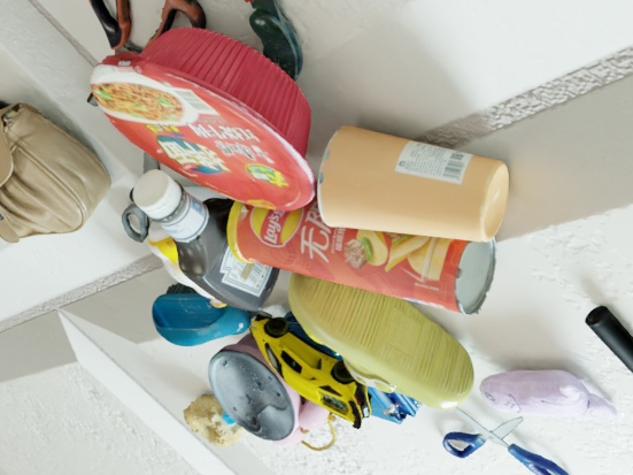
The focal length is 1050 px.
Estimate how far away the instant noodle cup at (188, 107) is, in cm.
81.3
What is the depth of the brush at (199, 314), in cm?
111.8
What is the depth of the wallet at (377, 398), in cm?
105.1
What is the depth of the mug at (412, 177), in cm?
77.2
